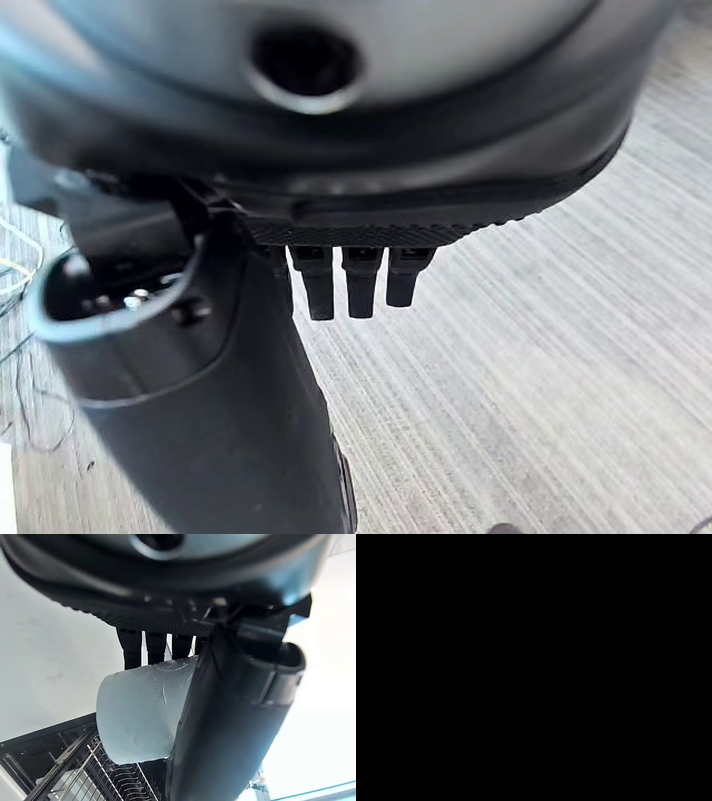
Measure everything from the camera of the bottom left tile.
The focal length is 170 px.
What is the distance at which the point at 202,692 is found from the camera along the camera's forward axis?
0.199 feet

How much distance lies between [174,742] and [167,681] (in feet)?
0.113

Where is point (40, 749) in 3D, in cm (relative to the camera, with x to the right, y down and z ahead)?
(-44.8, 23.6, 52.2)

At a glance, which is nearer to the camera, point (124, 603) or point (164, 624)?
point (124, 603)

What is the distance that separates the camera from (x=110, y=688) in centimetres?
10.6

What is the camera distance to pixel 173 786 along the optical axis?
84 millimetres

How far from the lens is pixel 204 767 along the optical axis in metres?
0.068

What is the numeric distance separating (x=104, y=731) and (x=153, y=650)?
0.070 meters

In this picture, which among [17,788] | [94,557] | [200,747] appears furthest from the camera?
[17,788]

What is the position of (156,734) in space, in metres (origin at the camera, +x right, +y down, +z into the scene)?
(-0.016, 0.034, 0.095)

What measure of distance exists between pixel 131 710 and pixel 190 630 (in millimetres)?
57

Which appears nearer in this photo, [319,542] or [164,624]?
[319,542]

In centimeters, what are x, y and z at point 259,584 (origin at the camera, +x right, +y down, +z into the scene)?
(2.0, -2.4, 4.6)

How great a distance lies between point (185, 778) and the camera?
0.075 meters

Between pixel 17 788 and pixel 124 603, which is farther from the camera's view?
pixel 17 788

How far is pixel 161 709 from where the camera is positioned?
3.80 inches

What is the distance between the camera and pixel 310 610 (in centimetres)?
5.9

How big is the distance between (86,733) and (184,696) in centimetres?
52.1

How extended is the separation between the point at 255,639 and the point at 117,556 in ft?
0.146

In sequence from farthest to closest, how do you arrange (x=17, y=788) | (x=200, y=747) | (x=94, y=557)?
(x=17, y=788) → (x=200, y=747) → (x=94, y=557)

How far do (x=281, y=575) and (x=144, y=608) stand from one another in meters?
0.040

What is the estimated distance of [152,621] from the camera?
0.250 ft

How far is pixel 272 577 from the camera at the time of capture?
4.4cm
